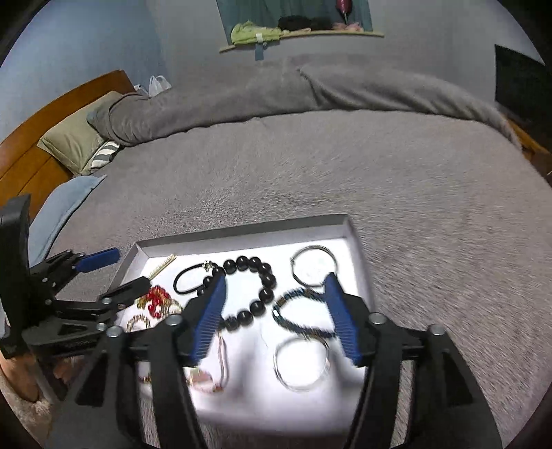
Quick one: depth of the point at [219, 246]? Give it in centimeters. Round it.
25 cm

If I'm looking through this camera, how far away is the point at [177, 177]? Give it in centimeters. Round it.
44 cm

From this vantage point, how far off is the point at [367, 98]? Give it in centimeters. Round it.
48 cm

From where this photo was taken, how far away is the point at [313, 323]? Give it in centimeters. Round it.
17 cm

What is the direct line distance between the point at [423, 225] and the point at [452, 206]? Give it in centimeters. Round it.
7 cm

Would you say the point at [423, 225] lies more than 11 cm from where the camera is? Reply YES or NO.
YES

